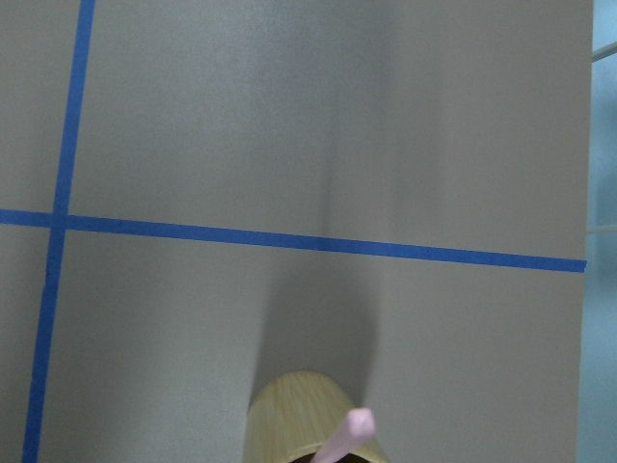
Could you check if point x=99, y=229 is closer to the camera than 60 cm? yes
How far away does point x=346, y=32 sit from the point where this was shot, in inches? 13.5 in
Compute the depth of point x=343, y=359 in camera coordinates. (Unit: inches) 13.0 in
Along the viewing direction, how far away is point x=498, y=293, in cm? 34.6 cm
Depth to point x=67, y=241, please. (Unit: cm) 31.1 cm
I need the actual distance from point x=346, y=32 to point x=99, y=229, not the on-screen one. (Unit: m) 0.234 m
